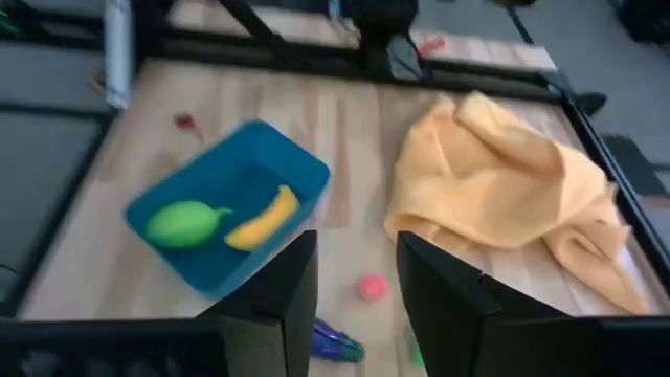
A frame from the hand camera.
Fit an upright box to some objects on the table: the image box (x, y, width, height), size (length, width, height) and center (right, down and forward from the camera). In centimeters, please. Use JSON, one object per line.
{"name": "green object", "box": [144, 201, 88, 48], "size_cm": [7.6, 4.3, 4.8], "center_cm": [-15.1, 4.6, 36.0]}

